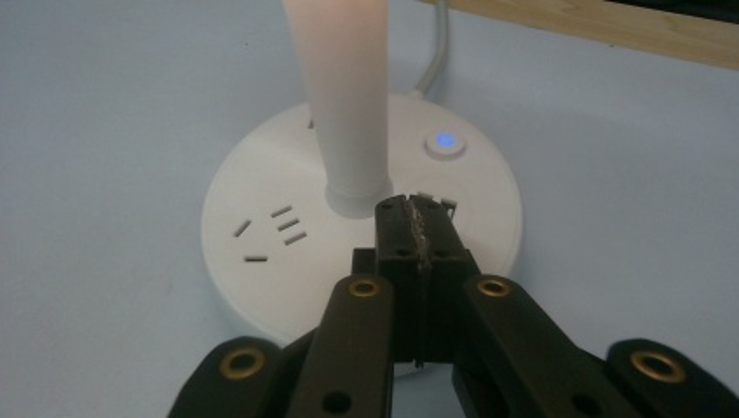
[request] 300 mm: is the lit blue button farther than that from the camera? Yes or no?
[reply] No.
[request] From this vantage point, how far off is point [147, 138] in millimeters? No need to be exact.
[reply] Depth: 201 mm.
